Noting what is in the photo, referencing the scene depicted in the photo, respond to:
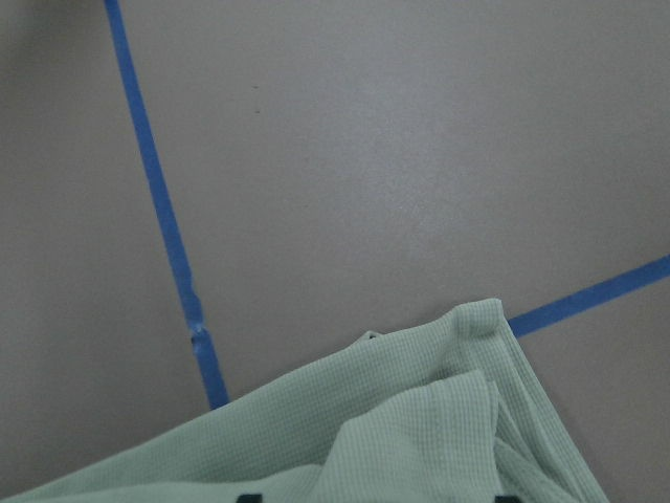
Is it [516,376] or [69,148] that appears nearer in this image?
[516,376]

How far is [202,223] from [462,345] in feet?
0.52

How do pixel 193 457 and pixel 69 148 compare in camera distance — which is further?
pixel 69 148

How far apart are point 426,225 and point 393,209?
0.070 feet

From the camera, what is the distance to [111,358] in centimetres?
25.3

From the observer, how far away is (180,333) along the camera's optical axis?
0.26 m

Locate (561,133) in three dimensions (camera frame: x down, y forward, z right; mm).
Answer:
(-69, 286, 133)

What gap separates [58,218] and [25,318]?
6.2cm

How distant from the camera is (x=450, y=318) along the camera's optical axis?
24.0 centimetres

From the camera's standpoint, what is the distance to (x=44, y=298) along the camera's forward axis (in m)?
0.27

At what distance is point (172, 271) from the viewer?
271mm

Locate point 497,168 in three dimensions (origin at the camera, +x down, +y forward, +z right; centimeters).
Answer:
(-4.7, 28.0, 9.3)

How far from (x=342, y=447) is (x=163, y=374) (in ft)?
0.36

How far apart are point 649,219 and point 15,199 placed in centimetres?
37.0

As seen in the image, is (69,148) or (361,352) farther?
(69,148)

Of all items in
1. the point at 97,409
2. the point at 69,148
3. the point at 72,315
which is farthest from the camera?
the point at 69,148

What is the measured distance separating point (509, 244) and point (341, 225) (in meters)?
0.09

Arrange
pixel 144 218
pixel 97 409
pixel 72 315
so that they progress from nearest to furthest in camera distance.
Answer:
pixel 97 409 → pixel 72 315 → pixel 144 218

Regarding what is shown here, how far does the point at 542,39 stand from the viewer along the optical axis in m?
0.32

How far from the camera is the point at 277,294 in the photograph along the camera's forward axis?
26.0cm

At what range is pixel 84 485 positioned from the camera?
0.22 meters

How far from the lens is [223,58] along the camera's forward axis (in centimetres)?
33.6

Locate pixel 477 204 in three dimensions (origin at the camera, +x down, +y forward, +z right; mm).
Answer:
(-25, 271, 79)
